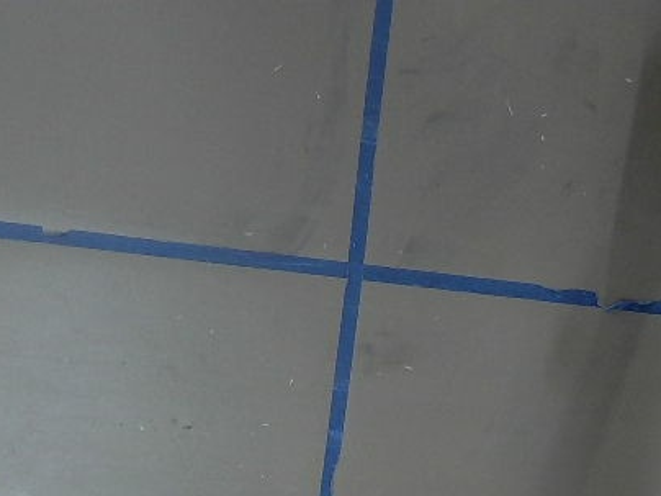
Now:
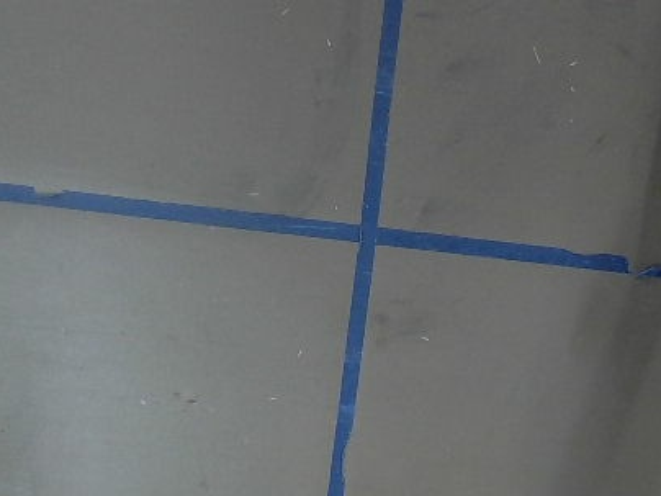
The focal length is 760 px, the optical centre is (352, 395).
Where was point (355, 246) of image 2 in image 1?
[343, 282]
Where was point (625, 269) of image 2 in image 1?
[595, 303]
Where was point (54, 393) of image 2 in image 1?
[58, 420]
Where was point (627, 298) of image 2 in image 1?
[597, 330]
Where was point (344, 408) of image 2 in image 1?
[333, 434]
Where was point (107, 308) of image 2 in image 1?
[109, 340]
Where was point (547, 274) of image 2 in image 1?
[522, 307]
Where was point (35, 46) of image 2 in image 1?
[45, 98]
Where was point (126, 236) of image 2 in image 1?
[128, 272]
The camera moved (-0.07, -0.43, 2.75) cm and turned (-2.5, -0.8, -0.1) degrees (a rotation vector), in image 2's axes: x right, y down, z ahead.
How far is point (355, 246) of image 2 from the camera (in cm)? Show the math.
Same point in image 1: (343, 282)
Lens distortion: small
With the camera's turn undone = (343, 282) rotated by (2.5, 0.8, 0.1) degrees = (354, 248)
Parallax in y = 248 - 246 = 2 px, too small to triangulate
Estimated depth ≈ 44.0 cm
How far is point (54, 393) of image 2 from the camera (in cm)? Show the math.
Same point in image 1: (58, 420)
Lens distortion: small
With the camera's turn undone = (58, 420) rotated by (2.5, 0.8, 0.1) degrees = (70, 386)
Parallax in x = 70 - 54 = 16 px
Pixels from centre = 70 - 352 = -282 px
Depth = (focal length * move right - pixels from centre * move ahead) / parallax = (760 * (-0.07) - (-282) * 2.75) / 16 = (-53.2 - (-775.5)) / 16 = 722.3 / 16 = 45.1 cm
